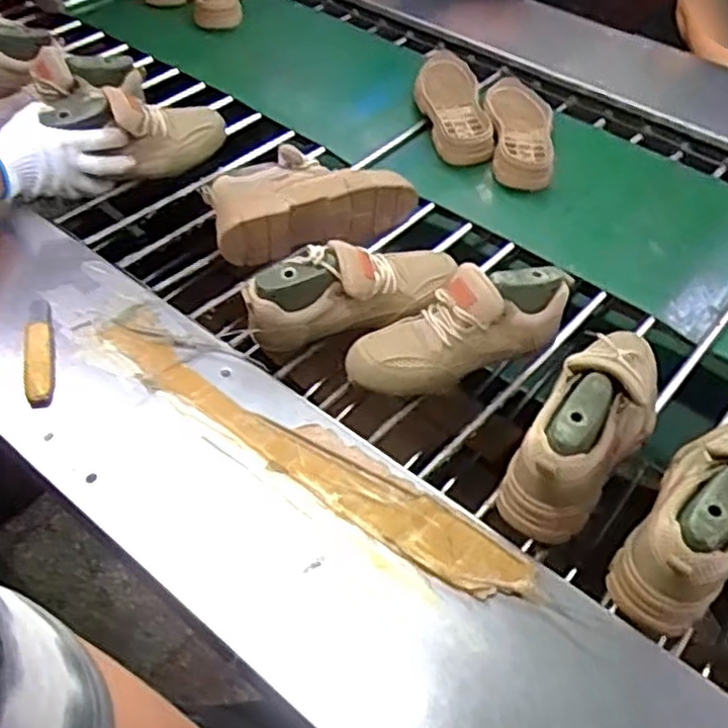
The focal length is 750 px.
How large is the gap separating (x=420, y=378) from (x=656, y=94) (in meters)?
1.131

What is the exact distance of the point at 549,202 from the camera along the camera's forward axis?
1.155 m

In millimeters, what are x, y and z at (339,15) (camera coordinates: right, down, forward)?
(-54, -753, 1616)

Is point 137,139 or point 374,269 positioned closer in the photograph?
point 374,269

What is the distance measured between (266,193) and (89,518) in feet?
1.608

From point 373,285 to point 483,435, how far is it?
1.920 ft

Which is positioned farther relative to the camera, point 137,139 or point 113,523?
point 137,139

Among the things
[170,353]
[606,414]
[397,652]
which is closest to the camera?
[397,652]

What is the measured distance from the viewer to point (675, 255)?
3.579ft

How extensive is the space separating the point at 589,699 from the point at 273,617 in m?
0.272

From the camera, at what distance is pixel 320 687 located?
620 millimetres

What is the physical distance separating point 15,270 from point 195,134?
14.22 inches

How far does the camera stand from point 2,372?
0.841 metres

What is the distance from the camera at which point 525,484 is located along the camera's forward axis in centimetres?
71.6

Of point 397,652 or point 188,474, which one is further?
point 188,474

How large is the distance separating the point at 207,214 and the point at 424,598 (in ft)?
2.207

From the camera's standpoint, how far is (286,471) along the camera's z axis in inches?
29.91

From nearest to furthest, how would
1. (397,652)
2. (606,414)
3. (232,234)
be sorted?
(397,652)
(606,414)
(232,234)

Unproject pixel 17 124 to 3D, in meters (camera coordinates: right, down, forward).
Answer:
(-0.496, -0.343, 1.071)

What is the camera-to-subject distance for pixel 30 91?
1.205 metres

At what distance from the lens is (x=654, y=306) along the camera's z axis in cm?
100.0

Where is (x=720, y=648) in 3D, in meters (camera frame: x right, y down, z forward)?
(0.513, 0.410, 1.076)

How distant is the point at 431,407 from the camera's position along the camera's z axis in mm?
1417
